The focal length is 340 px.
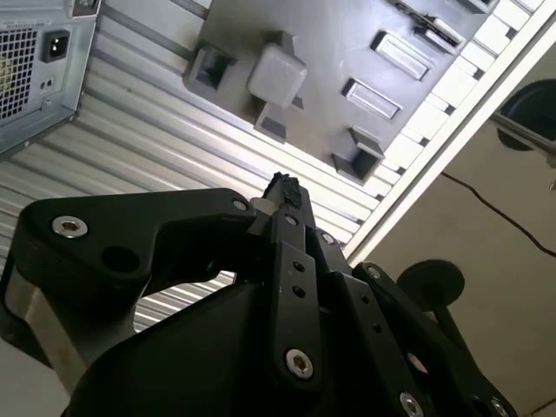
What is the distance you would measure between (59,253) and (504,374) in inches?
99.01

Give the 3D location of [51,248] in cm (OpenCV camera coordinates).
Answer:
(-4.1, 0.8, 6.2)

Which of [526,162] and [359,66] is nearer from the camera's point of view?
[359,66]

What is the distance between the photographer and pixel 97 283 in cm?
6.2

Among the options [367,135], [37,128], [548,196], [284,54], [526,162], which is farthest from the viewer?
[548,196]

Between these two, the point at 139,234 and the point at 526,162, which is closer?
the point at 139,234

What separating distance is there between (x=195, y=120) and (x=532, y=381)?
2.535 m

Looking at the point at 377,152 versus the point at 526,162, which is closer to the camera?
the point at 377,152

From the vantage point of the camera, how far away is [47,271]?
6.4cm

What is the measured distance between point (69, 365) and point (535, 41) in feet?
1.366

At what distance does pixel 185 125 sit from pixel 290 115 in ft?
0.365

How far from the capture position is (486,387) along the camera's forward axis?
0.082 meters

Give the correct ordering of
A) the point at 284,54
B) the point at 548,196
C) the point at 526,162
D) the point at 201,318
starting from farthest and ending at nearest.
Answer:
the point at 548,196, the point at 526,162, the point at 284,54, the point at 201,318

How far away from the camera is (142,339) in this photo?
0.198ft

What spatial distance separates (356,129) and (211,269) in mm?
284

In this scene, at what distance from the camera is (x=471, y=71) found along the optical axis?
0.330m

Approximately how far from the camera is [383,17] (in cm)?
29.9

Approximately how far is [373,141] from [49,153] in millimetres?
353

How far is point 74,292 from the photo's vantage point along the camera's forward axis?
6.4 centimetres

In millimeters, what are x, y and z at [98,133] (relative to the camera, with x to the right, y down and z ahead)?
(-191, -80, 366)

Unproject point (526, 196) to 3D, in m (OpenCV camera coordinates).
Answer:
(0.961, -0.043, 1.312)

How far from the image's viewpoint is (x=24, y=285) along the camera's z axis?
68 mm

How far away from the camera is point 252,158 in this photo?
381mm
